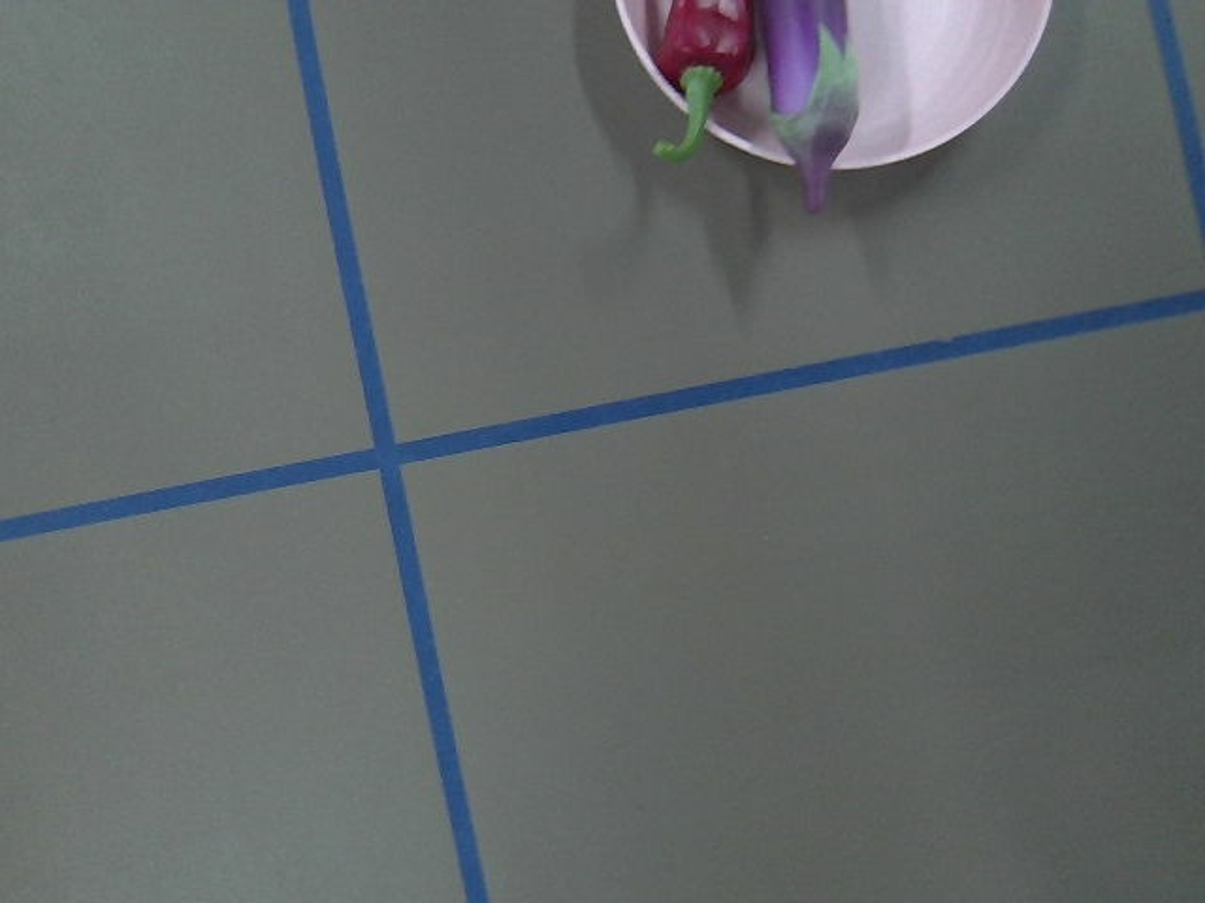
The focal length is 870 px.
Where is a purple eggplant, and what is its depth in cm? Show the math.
Location: (804, 32)
Endpoints: (773, 108), (857, 98)
Size in the image = sqrt((857 - 773)^2 + (108 - 98)^2) = 85 px
Physical size ≈ 3.6 cm
Depth = focal length * physical size / size in the image = 870 * 3.6 / 85 = 36.8 cm
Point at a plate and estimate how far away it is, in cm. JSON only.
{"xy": [938, 61], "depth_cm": 42.0}
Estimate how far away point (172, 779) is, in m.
0.417
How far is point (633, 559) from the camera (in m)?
0.419
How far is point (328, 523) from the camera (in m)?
0.421
